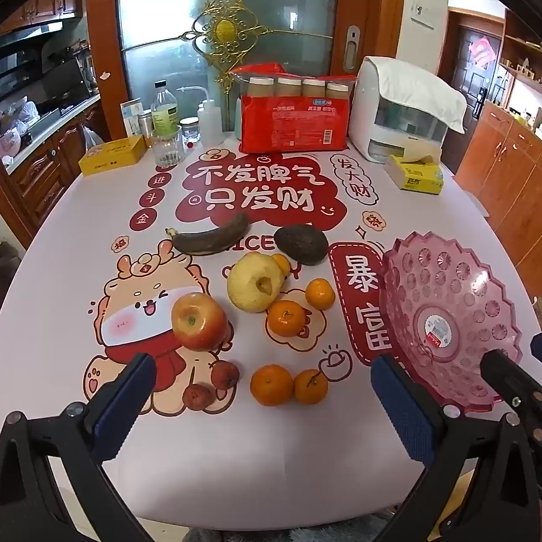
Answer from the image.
Input: If something struck the white cloth at pixel (409, 85) on its right as seen in the photo, would the white cloth at pixel (409, 85) move toward the edge or the middle of the frame?
Output: The middle.
Input: To protect a centred gripper from the yellow tissue box at pixel (119, 153), on which side should a bumper pad go, left or right?
Output: Left.
Input: From the middle of the image, which direction, left or right, should a sideways sweep go so that it meets the yellow tissue box at pixel (119, 153) on its way to the border?
Output: Left.
